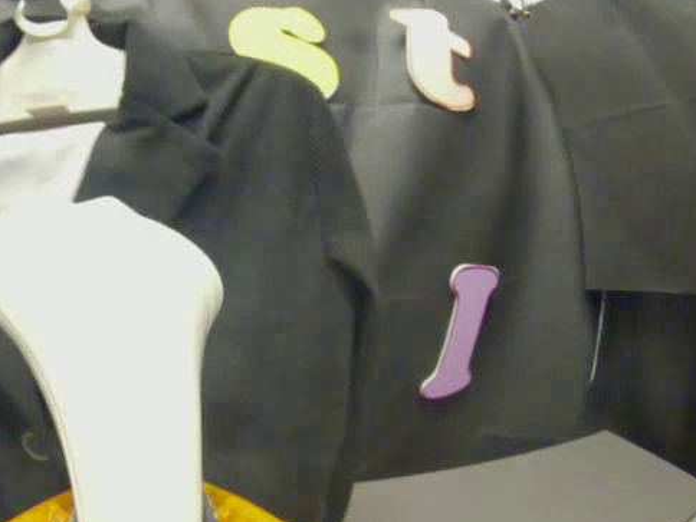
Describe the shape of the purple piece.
It is a narrow, slanted bar with flared, rounded ends, much like a letter.
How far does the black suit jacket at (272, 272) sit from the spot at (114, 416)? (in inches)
7.6 inches
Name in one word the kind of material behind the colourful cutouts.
Fabric
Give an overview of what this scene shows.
A dark jacket hangs on the left in front of black cloth, with a pale hanger at its top. A yellow, a pale orange-edged and a purple letter-like cutout are seen against the cloth. A large, smooth white object fills the lower left foreground.
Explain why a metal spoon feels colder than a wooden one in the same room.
Metal conducts heat away from your hand faster than wood does, so it feels colder even at the same temperature.
